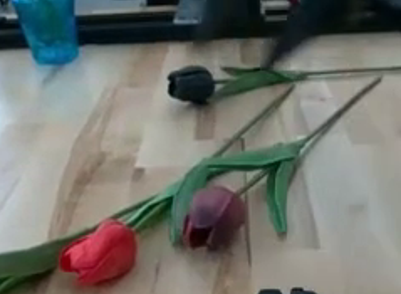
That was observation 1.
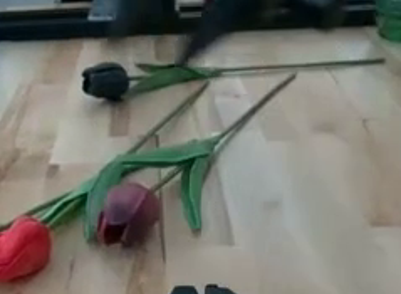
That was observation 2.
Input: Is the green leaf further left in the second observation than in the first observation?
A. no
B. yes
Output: B.
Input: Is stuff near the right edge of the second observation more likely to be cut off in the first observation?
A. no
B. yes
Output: B.
